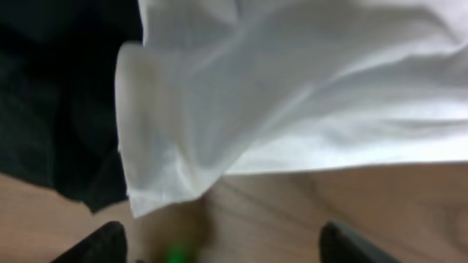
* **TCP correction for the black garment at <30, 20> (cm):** left by 7.3, up by 5.9
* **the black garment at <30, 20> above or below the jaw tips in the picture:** above
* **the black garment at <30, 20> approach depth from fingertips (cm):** 5.1
